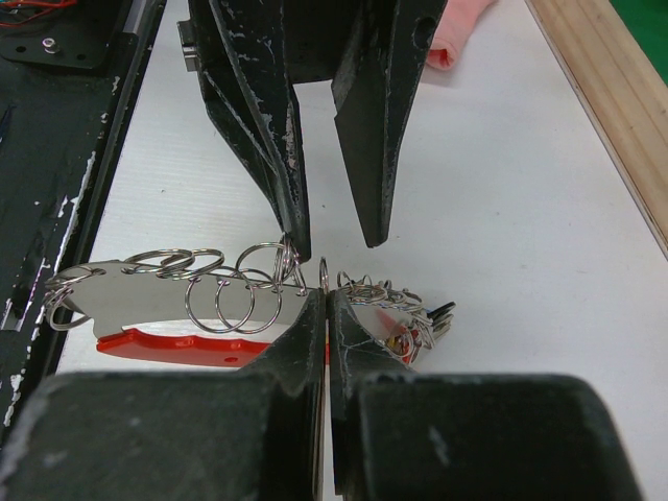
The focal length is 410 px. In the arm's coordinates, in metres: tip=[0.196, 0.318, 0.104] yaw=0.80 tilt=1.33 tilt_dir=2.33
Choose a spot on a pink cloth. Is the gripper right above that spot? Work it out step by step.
Pink cloth: pixel (446, 31)
Going straight down, the gripper lands at: (303, 351)
Error right in the picture ≈ 0.108 m
Error up in the picture ≈ 0.260 m
Picture right, in the arm's axes = (cos(yaw), sin(yaw)) = (cos(0.80), sin(0.80)) = (0.697, 0.717)
Picture up, in the arm's axes = (-sin(yaw), cos(yaw)) = (-0.717, 0.697)
Move = error right * picture right + error up * picture up = 0.108 * (0.697, 0.717) + 0.260 * (-0.717, 0.697) = (-0.111, 0.259) m
Target = tip + move = (0.196, 0.318) + (-0.111, 0.259) = (0.085, 0.577) m
Length of the move = sqrt((-0.111)^2 + 0.259^2) = 0.282 m
Lined up (within 0.02 m)? 0.282 >= 0.02, so no
